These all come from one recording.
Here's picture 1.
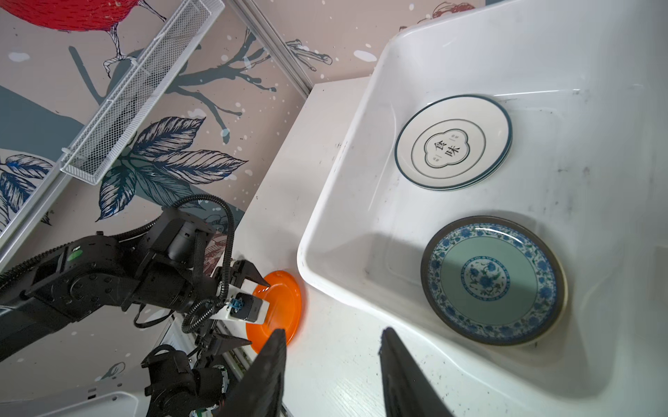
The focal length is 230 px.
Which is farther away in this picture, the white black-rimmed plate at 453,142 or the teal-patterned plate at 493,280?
white black-rimmed plate
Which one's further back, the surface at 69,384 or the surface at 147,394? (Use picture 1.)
surface at 69,384
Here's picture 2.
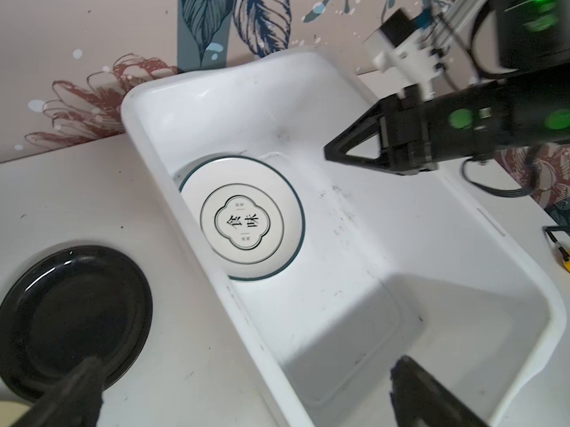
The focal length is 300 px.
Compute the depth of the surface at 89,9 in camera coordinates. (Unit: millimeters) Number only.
296
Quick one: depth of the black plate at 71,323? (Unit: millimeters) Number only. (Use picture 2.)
298
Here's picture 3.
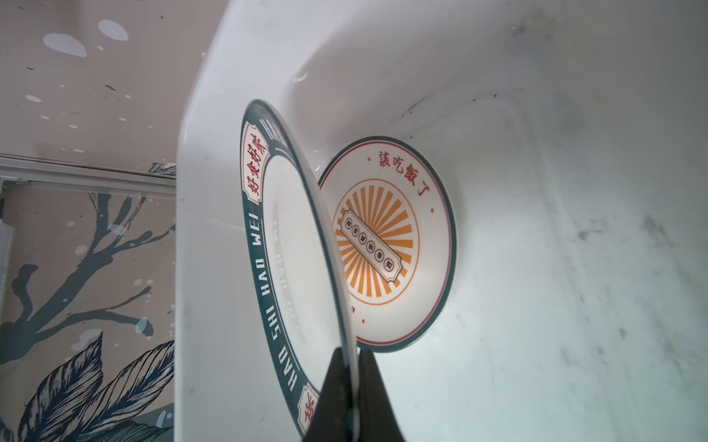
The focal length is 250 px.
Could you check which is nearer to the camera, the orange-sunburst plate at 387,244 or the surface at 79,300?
orange-sunburst plate at 387,244
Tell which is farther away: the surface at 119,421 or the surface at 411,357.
surface at 119,421
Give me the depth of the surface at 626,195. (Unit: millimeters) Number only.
122
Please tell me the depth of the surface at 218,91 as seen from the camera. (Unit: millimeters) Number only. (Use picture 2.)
361
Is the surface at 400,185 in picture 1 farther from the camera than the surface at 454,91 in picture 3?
Yes.
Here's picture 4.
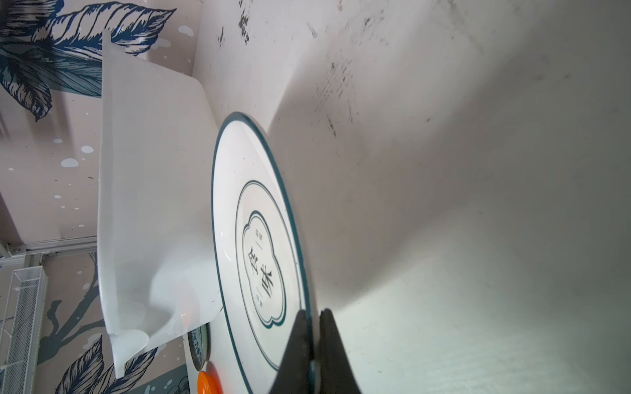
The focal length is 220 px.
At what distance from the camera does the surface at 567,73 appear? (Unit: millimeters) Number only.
84
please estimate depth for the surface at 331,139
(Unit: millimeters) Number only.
182
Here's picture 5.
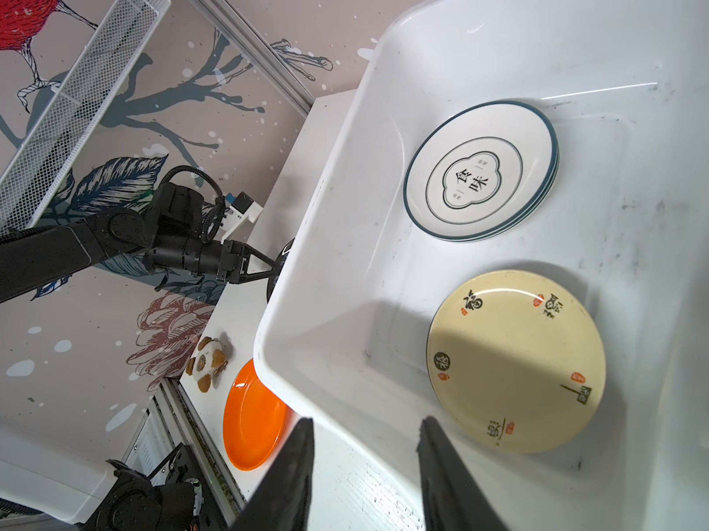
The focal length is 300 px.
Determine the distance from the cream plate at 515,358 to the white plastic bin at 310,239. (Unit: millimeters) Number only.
231
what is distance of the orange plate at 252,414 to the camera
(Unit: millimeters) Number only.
490
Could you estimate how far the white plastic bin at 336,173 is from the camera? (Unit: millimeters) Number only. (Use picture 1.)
353
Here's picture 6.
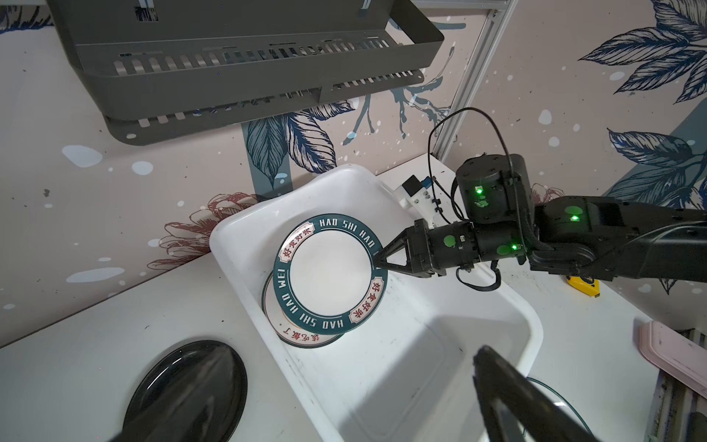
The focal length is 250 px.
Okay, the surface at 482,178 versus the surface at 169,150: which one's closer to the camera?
surface at 482,178
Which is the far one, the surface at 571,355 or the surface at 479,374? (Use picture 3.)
surface at 479,374
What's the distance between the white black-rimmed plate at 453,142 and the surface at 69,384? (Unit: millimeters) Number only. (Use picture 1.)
989
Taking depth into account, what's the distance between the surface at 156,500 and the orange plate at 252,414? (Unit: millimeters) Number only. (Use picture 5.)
154
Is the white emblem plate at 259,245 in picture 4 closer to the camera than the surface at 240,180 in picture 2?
Yes.
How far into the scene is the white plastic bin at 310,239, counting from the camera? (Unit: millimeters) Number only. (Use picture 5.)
328
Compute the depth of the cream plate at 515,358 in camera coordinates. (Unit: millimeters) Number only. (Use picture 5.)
273
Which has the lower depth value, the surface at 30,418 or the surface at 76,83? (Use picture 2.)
surface at 30,418
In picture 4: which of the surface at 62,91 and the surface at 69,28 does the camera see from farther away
surface at 62,91
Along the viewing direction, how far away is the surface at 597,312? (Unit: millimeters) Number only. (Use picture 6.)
547
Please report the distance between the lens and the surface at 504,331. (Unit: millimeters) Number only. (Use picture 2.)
360
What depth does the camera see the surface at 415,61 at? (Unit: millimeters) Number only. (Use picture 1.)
426
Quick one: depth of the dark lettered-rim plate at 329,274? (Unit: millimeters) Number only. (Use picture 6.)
398
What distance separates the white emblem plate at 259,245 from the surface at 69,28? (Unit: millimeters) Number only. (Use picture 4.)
563
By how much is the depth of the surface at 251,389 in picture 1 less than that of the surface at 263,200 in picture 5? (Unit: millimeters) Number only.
729
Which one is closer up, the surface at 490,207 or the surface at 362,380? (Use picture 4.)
surface at 490,207
